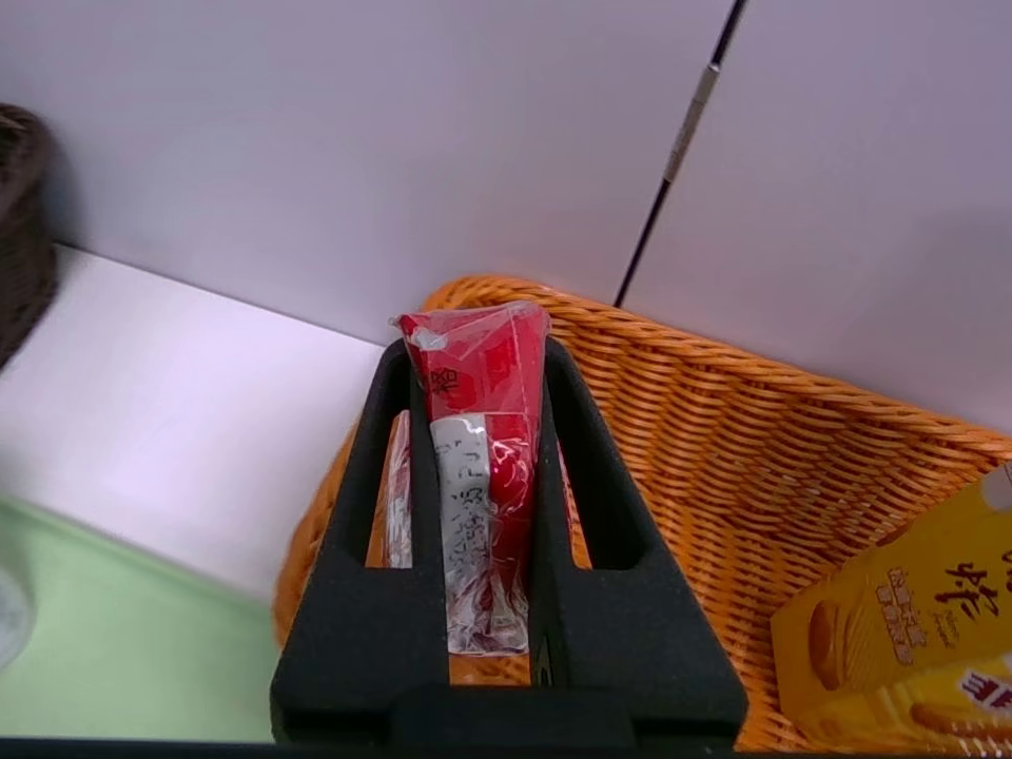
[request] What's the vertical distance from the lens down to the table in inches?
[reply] about 12.9 inches
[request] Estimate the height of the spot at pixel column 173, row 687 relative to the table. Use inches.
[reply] about 0.0 inches
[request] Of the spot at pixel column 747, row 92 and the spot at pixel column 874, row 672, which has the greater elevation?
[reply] the spot at pixel column 747, row 92
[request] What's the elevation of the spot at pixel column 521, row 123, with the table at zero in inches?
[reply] about 6.7 inches
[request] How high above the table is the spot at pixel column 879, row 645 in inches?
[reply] about 3.8 inches
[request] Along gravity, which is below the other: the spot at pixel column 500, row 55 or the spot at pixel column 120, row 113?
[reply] the spot at pixel column 120, row 113
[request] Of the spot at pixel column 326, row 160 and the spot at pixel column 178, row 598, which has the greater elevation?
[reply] the spot at pixel column 326, row 160
